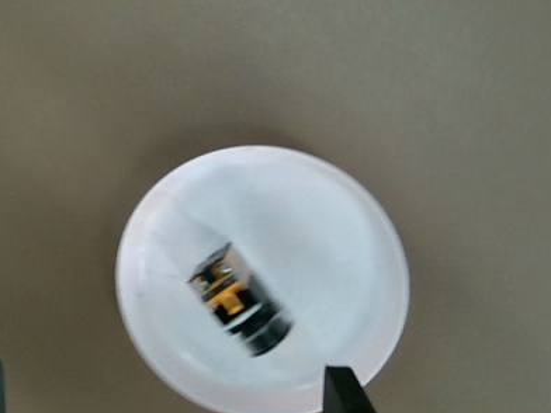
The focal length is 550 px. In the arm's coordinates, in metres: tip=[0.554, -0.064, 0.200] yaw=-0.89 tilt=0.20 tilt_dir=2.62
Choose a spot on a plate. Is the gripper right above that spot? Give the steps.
Plate: pixel (323, 249)
Where the gripper would land: (241, 215)
Offset right in the image ≈ 0.053 m
Offset up in the image ≈ -0.020 m
Image right, in the arm's axes = (cos(yaw), sin(yaw)) = (cos(-0.89), sin(-0.89)) = (0.629, -0.777)
Image up, in the arm's axes = (-sin(yaw), cos(yaw)) = (0.777, 0.629)
Move = offset right · image right + offset up · image up = 0.053 · (0.629, -0.777) + (-0.020) · (0.777, 0.629) = (0.018, -0.054) m
New position = tip + move = (0.554, -0.064) + (0.018, -0.054) = (0.572, -0.118) m
Distance to move = √(0.018² + (-0.054)²) = 0.057 m
Lined up (within 0.02 m)? 0.057 ≥ 0.02, so no
